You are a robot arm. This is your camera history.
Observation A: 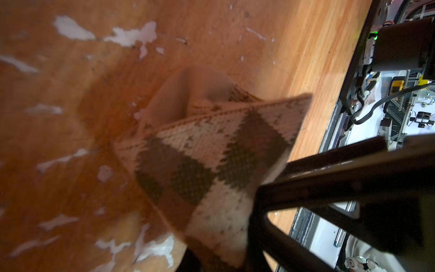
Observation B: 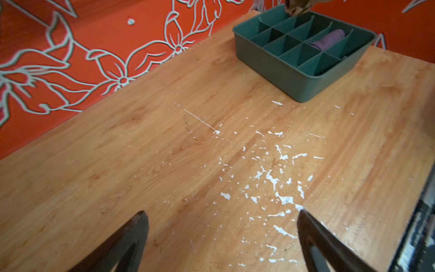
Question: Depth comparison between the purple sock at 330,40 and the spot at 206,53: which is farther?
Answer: The spot at 206,53.

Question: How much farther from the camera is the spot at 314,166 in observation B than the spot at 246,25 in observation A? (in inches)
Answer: 8.2 in.

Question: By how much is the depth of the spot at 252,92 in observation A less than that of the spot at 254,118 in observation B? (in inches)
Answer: 10.7 in.

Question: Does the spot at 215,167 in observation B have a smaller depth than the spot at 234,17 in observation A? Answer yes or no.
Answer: No.

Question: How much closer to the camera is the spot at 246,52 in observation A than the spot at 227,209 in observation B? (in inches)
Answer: 7.1 in.

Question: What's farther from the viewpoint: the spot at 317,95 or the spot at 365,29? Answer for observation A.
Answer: The spot at 365,29.

